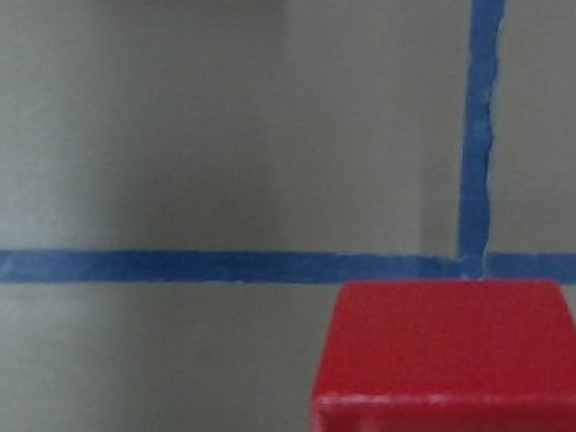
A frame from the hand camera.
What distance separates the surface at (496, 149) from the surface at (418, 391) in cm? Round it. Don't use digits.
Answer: eleven centimetres
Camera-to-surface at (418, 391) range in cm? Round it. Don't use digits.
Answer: thirteen centimetres
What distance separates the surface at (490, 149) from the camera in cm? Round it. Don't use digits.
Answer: twenty-two centimetres
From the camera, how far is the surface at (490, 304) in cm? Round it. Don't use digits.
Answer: sixteen centimetres
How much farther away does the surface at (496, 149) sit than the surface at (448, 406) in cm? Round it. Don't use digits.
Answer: ten centimetres
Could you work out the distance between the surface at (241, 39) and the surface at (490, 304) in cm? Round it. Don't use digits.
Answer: eleven centimetres
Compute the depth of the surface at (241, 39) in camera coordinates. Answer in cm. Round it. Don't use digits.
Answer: twenty-two centimetres
